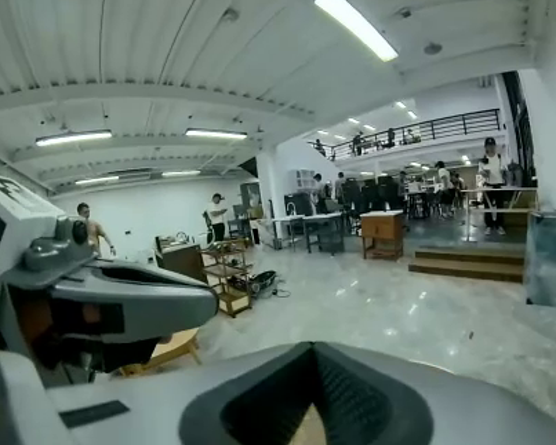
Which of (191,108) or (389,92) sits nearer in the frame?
(389,92)

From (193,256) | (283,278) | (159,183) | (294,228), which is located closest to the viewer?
(193,256)

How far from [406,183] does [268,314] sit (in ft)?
14.31

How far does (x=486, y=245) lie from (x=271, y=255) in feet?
12.57

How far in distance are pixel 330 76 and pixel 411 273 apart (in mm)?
2896

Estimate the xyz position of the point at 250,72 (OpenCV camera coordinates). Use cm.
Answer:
(-40.9, -190.0, 239.5)

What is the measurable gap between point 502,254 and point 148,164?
7.19 metres

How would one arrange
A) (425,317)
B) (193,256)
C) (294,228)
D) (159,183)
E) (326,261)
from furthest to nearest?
(159,183) → (294,228) → (326,261) → (193,256) → (425,317)

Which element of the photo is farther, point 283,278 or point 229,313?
point 283,278

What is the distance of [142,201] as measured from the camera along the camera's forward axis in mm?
5332

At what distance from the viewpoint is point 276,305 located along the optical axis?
2.13m

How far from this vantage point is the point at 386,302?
1.71 meters

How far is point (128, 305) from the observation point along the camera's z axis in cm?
10.4

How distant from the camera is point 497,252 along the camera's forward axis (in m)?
1.67

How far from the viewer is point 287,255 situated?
13.774 ft

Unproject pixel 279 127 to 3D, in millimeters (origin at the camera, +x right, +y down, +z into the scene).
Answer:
(-14, -2039, 4325)

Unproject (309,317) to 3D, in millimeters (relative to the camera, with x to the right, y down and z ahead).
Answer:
(270, 868, 1773)

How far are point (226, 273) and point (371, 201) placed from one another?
312.9cm

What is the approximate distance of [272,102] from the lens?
3268mm

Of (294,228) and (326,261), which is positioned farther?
(294,228)

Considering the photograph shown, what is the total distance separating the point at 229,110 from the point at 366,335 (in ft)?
12.36

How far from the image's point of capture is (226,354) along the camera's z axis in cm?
142.5

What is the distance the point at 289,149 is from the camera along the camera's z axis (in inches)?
199.59
